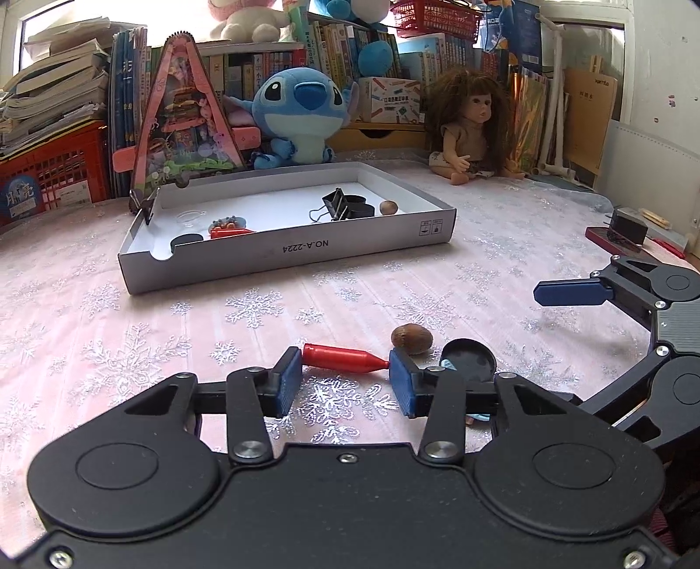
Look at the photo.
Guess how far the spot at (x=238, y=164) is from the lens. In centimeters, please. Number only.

42.6

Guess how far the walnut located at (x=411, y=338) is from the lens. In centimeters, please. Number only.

17.9

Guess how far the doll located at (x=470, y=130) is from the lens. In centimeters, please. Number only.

56.2

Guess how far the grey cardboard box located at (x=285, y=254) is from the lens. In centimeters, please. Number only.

25.2

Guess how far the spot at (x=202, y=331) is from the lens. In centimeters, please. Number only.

19.2

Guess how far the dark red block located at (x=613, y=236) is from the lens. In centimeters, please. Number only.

37.0

